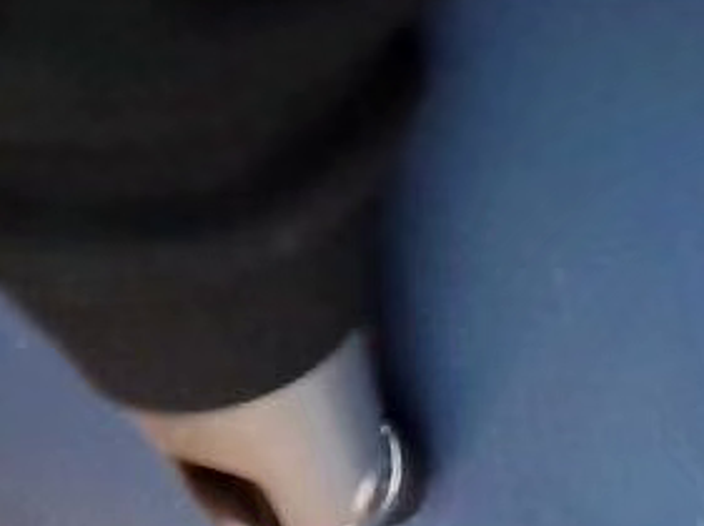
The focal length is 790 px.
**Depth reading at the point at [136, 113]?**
Somewhere near 5.2 centimeters.

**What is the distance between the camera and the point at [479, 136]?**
I'd estimate 7.1 centimeters.

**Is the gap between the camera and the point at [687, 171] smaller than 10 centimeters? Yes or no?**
Yes.

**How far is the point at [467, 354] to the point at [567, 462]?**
They're about 1.6 centimeters apart.

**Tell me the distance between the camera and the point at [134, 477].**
Roughly 14.7 centimeters.

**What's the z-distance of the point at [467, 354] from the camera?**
The camera is 8.4 centimeters from the point at [467, 354].

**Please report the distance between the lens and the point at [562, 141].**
6.6 centimeters, roughly.

